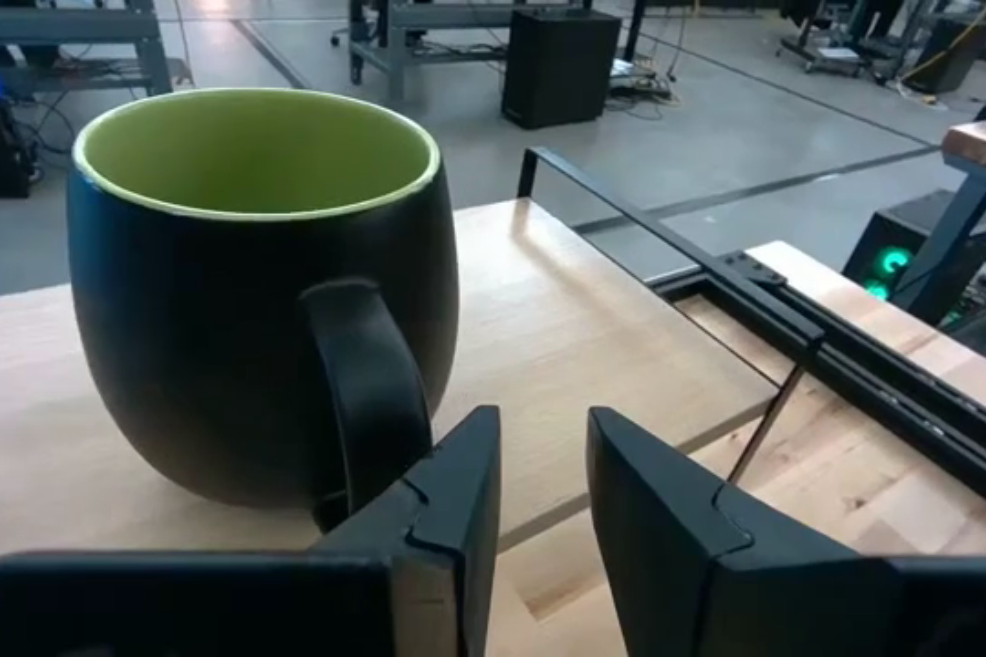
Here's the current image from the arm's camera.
Going 57 millimetres along the direction the fingers point: short of the dark mug @ column 260, row 274 still? True or false? false
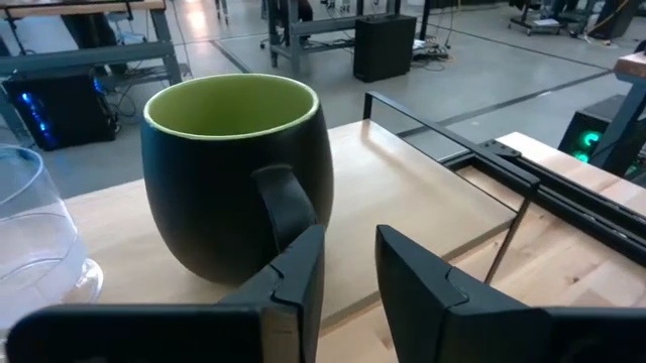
Going 80 millimetres along the direction the fingers point: short of the mug @ column 223, row 165 still? True or false? false
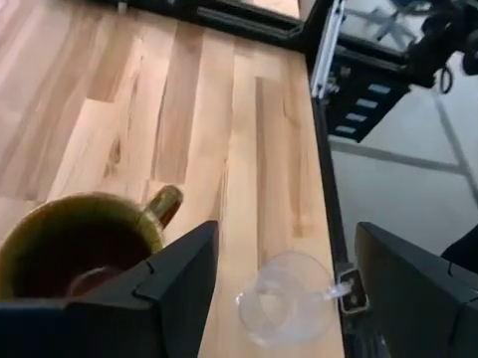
Going 60 millimetres along the direction the fingers point: short of the olive-tan mug @ column 74, row 244 still? True or false? true
